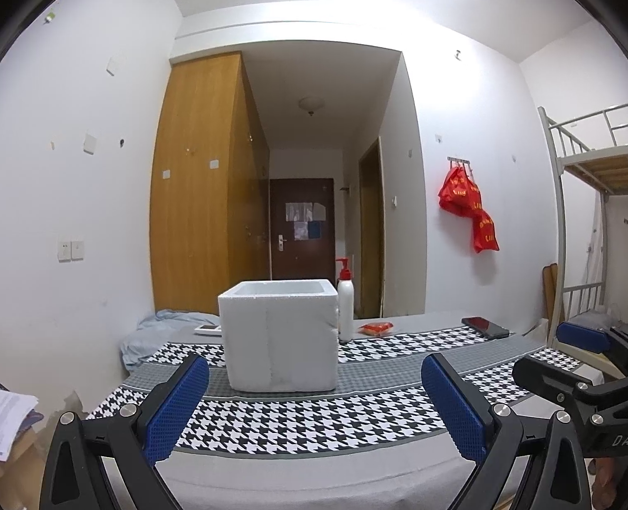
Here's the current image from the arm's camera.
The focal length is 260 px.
From the lens, the dark phone near (485, 328) is about 0.56 metres away.
Comparing how far the dark door near (302, 228) and the white pump bottle near (346, 301) are from the camera, the farther is the dark door.
In camera coordinates, the tall wooden wardrobe near (204, 178) has a depth of 1.53 metres.
By my estimate, the black-and-white houndstooth cloth near (312, 421) is 0.29 metres from the camera.
The small red packet near (377, 328) is at a depth of 0.62 metres.
The picture puts the white foam box near (281, 336) at a depth of 0.36 metres.
Comparing the crumpled pale blue cloth near (158, 330) and the long table near (312, 486), the more distant object is the crumpled pale blue cloth.
